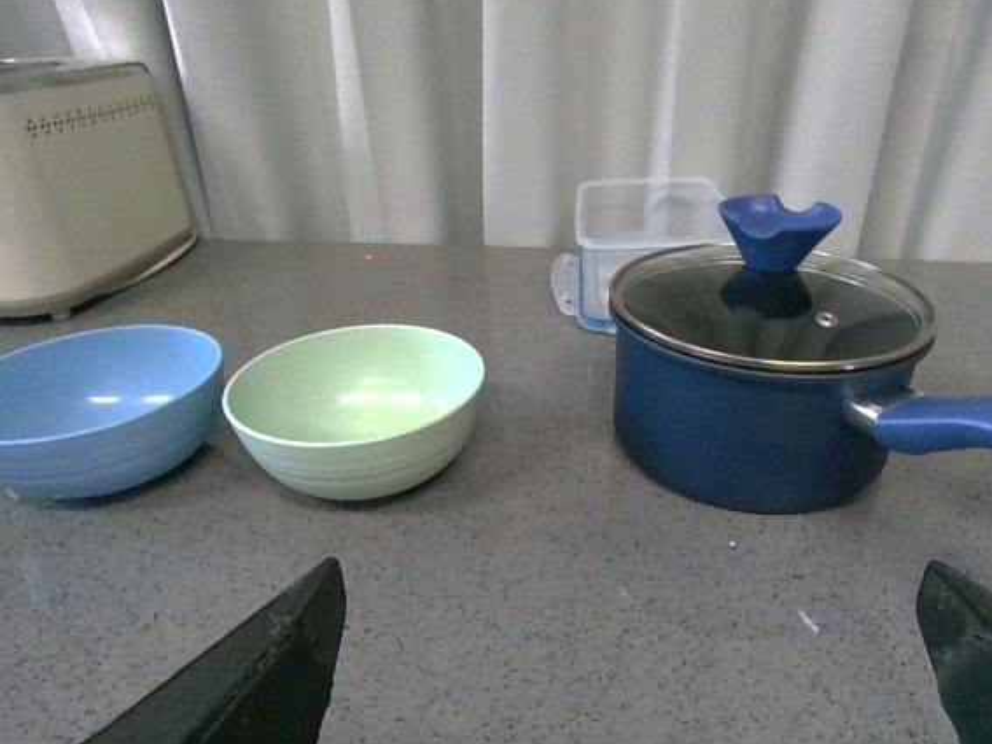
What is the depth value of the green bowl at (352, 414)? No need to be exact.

417mm

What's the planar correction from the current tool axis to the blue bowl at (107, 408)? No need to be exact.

Left by 282mm; down by 132mm

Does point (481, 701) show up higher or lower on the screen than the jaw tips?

Lower

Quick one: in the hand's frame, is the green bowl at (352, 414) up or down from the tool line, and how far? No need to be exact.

Down by 135mm

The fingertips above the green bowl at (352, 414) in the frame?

No

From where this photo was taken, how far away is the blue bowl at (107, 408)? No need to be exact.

416mm

